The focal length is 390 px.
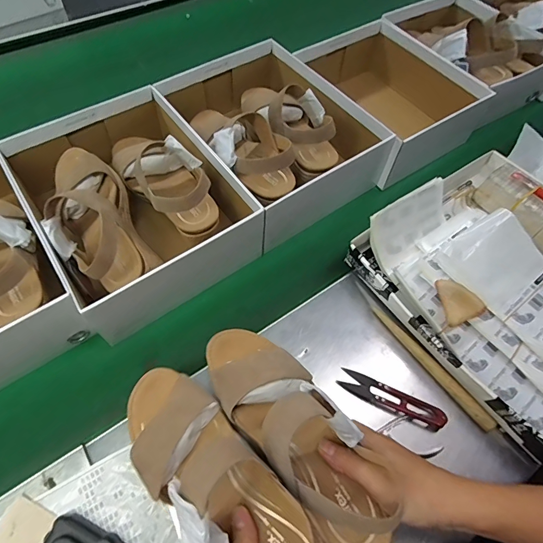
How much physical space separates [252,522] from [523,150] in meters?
0.666

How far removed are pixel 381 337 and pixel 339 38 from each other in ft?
1.727

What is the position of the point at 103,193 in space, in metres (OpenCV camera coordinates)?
(-0.228, -0.107, 0.513)

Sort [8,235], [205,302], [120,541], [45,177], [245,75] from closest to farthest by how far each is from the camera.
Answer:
1. [120,541]
2. [8,235]
3. [205,302]
4. [45,177]
5. [245,75]

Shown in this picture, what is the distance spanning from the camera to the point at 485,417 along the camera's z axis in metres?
0.442

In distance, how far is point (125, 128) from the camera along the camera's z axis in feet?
2.287

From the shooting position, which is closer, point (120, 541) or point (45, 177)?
point (120, 541)

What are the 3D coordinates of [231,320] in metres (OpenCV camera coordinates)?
(-0.054, 0.063, 0.512)

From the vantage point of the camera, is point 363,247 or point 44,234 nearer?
point 44,234

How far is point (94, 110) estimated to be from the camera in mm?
551

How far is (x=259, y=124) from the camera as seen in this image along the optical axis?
1.764 feet

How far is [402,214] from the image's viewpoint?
21.05 inches

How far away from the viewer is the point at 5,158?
1.706 ft

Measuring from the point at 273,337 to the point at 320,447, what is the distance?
15.2 centimetres

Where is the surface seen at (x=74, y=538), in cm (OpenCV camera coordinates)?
(-17.9, 23.9, 36.4)

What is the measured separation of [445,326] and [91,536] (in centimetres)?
43.7

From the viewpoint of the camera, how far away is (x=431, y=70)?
679 mm

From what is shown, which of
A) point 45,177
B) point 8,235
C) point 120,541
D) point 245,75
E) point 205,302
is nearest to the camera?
point 120,541

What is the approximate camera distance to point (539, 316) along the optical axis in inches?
19.57

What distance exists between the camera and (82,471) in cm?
40.7

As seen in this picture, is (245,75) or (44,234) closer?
(44,234)

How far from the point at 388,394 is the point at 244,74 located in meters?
0.592

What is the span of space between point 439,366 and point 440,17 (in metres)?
0.720
